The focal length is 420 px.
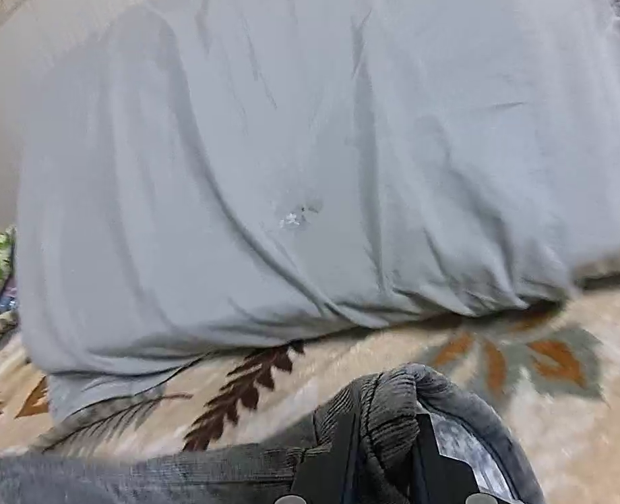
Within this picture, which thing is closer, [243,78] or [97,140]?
[243,78]

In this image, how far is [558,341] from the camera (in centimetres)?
24.9

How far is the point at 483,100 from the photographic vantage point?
23.7cm

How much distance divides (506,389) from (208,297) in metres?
0.212

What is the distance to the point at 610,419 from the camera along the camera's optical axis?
191 millimetres

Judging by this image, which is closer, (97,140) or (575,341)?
(575,341)

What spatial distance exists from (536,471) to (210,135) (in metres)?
0.306

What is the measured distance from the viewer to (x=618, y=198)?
0.697 feet

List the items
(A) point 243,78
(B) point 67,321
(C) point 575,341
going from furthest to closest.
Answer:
1. (B) point 67,321
2. (A) point 243,78
3. (C) point 575,341

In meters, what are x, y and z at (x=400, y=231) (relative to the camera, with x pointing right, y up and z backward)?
(0.054, 0.013, -0.245)

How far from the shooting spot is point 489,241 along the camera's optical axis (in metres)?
0.230

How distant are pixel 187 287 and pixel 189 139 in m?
0.107

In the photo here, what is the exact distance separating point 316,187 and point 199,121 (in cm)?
10.7

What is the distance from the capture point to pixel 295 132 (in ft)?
0.878

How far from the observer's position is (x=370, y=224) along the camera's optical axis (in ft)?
0.823

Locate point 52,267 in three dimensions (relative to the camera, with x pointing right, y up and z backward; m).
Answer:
(-0.236, -0.004, -0.327)

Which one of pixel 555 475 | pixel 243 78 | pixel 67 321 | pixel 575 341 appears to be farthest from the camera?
pixel 67 321

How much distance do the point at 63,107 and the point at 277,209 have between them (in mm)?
280

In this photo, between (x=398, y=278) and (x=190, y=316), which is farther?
(x=190, y=316)

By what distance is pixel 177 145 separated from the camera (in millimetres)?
294

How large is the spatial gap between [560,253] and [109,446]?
0.387 m

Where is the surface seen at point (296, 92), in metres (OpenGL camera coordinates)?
(-0.012, 0.109, -0.270)

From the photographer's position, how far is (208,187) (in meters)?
0.283
